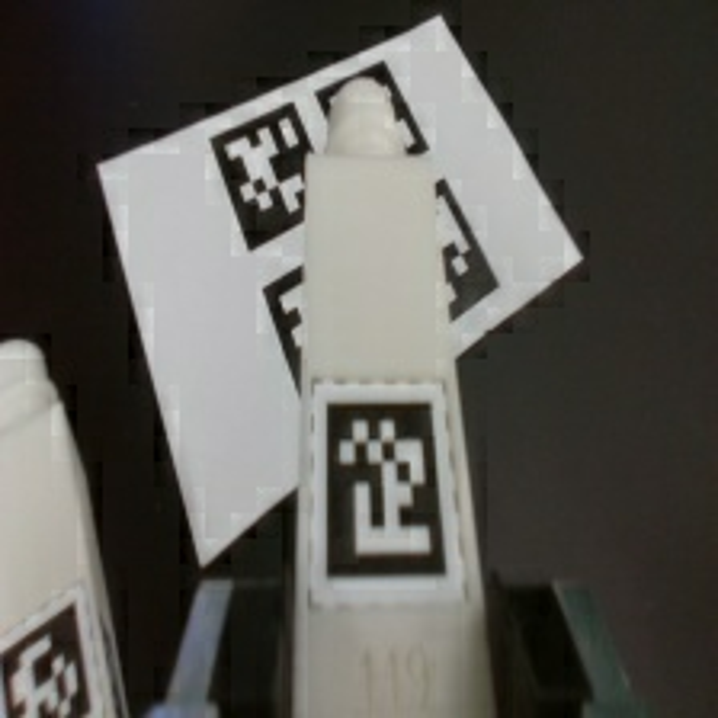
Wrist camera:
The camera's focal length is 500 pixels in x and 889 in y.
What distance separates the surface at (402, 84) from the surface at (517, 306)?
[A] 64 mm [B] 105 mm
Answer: [B] 105 mm
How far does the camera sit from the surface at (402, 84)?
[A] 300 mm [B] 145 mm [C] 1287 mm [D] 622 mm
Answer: [A] 300 mm
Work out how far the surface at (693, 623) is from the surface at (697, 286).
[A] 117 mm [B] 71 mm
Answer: [A] 117 mm
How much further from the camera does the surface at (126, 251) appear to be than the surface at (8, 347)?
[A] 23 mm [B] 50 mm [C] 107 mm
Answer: [B] 50 mm
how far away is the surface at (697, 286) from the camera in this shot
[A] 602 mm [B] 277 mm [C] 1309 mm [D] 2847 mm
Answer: [B] 277 mm
